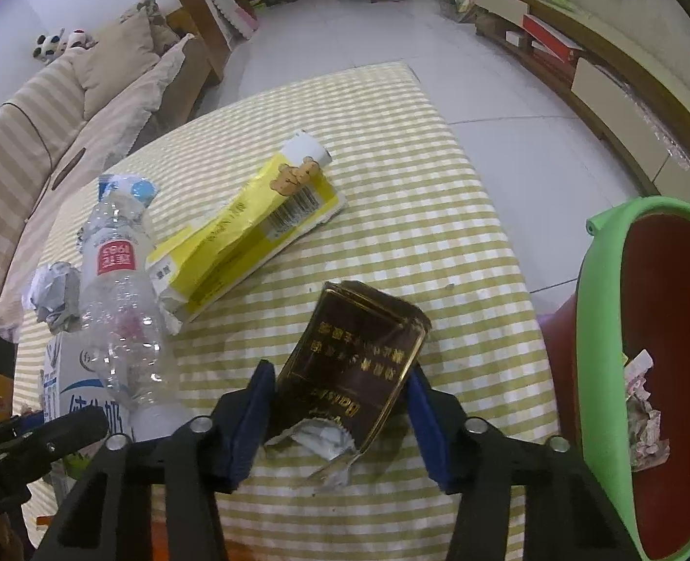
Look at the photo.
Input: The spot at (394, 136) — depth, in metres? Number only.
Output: 0.197
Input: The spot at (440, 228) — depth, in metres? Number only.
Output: 0.156
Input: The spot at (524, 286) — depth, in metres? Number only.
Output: 0.134
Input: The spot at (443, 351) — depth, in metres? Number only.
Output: 0.129
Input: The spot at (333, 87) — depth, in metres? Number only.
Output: 0.247
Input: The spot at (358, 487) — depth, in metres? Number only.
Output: 0.109
